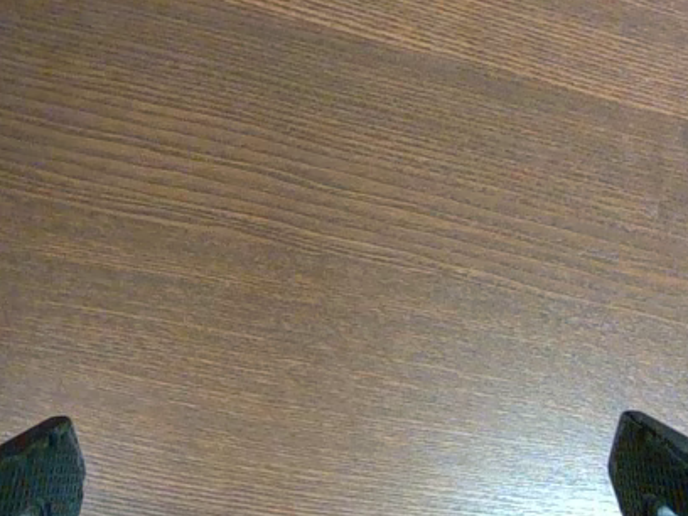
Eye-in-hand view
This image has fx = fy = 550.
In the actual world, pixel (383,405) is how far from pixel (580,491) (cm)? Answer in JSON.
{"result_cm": 11.3}
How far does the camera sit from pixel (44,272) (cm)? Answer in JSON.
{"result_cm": 24.6}
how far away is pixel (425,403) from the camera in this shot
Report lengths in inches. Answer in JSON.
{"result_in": 10.5}
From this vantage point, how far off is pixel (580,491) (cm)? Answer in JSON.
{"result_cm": 27.8}
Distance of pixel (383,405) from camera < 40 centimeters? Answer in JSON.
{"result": true}
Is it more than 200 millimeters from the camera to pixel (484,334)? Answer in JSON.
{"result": true}
